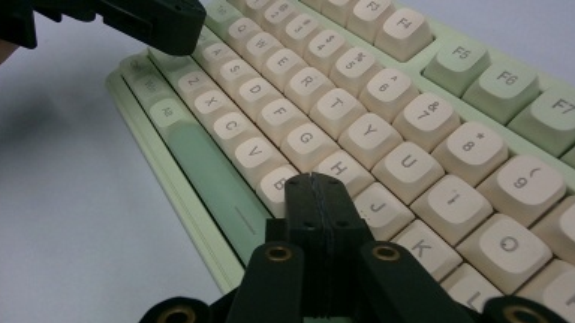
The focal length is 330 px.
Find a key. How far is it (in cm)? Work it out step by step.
Pixel: (506, 251)
Edges: (483, 272), (527, 229)
Apparent span = √((527 - 483)² + (272 - 229)²) = 62 px
True span ≈ 1.7 cm
Distance = focal length × true span / apparent span = 330 × 1.7 / 62 = 9.0 cm
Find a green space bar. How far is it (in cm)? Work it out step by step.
Pixel: (235, 207)
Edges: (203, 200), (240, 175)
Apparent span = √((240 - 203)² + (200 - 175)²) = 45 px
True span ≈ 1.7 cm
Distance = focal length × true span / apparent span = 330 × 1.7 / 45 = 12.5 cm
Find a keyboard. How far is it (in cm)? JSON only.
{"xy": [342, 88], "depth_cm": 13.8}
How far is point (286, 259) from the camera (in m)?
0.066
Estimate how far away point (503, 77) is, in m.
0.113
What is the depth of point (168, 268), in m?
0.142
